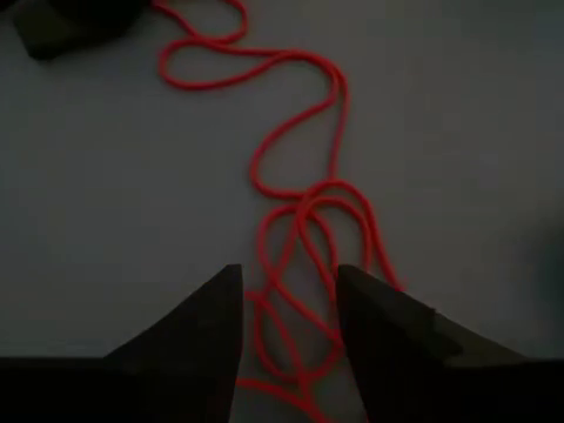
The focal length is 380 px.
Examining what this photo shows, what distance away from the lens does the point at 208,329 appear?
0.215ft

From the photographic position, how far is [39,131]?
15.4 cm

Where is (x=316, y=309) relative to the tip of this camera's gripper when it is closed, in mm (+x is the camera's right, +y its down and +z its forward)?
(8, 15, 23)

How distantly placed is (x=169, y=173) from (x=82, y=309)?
2.34 inches

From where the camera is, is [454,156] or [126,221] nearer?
[126,221]

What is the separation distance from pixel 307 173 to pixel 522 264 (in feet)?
0.285

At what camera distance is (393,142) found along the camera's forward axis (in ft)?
0.544

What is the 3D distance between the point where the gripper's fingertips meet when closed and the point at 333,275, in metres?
0.033

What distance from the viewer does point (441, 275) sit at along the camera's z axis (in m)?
0.142

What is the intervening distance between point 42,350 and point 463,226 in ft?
0.514

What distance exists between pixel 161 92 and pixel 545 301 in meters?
0.173

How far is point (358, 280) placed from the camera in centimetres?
9.3

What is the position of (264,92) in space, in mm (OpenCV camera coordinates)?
(-8, -54, 172)

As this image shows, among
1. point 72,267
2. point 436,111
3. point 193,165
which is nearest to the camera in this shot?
point 72,267

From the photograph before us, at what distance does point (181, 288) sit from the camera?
0.431 ft

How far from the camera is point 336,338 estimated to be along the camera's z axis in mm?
128

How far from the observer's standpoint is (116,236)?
0.450ft

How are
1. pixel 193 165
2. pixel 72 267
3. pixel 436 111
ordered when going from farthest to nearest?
pixel 436 111 → pixel 193 165 → pixel 72 267

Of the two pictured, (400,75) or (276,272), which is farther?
(400,75)

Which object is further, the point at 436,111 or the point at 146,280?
the point at 436,111

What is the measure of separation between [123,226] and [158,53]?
0.089 metres

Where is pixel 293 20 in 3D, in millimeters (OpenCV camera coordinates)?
(5, -96, 193)

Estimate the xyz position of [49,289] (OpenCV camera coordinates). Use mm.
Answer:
(-81, 27, 127)

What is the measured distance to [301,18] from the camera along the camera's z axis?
0.194 metres

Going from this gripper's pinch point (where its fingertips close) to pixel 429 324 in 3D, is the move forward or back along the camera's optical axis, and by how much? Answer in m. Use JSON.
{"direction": "back", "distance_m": 0.039}

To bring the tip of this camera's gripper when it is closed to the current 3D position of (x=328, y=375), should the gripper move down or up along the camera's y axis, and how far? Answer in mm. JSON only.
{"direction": "down", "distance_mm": 34}
